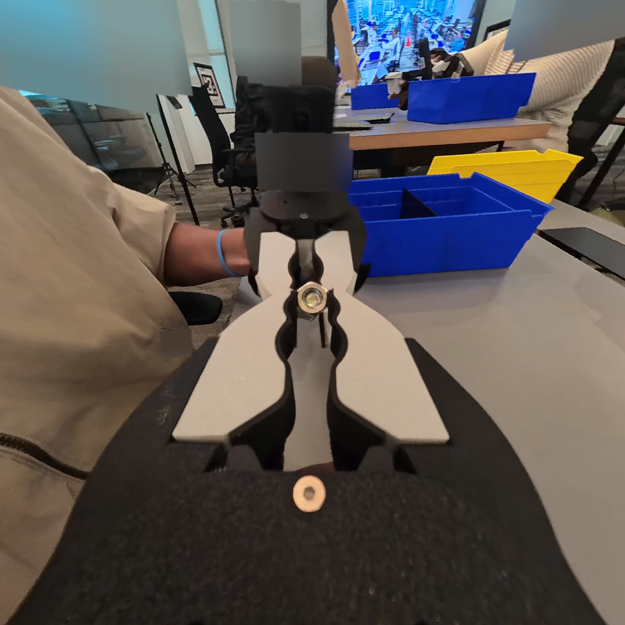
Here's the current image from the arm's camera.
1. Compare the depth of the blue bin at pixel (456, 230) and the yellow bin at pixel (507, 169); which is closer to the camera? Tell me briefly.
The nearer one is the blue bin.
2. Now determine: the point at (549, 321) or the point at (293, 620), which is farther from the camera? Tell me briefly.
That's the point at (549, 321).
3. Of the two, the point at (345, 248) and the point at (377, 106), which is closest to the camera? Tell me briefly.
The nearer one is the point at (345, 248).
